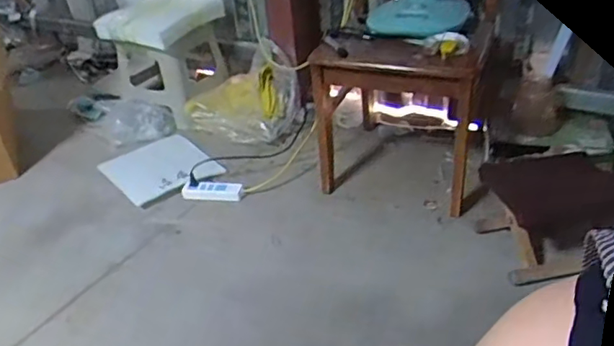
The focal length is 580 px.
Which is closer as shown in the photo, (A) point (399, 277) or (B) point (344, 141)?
(A) point (399, 277)

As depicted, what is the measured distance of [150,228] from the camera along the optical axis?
5.409 feet

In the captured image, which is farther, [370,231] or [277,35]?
[277,35]

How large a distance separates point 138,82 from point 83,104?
1.246ft

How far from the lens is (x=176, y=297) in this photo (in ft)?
4.729

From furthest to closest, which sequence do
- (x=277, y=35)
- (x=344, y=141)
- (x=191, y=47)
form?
1. (x=277, y=35)
2. (x=191, y=47)
3. (x=344, y=141)

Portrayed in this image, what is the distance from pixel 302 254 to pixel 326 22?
3.515 feet

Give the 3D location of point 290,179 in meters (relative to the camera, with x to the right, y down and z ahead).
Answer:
(-0.053, 0.022, 1.867)

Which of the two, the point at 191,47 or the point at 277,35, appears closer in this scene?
the point at 191,47

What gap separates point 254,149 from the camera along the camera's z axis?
1.997m

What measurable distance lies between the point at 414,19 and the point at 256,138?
0.767 meters

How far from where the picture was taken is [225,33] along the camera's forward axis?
236.1 cm

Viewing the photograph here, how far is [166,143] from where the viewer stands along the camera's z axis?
212.4 cm

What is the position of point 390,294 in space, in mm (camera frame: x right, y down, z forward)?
(209, 306, 1448)

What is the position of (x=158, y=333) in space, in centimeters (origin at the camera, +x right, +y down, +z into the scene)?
(-36.0, 39.0, 139.9)

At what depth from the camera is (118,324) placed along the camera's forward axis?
139.8 centimetres

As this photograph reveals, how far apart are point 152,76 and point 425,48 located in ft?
4.385

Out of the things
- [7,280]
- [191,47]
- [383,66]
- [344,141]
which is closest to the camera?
[383,66]

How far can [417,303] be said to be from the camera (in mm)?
1430

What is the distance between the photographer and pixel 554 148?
1.551 m

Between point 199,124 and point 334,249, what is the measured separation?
0.918 meters

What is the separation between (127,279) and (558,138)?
121.3cm

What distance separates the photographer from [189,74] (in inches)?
96.38
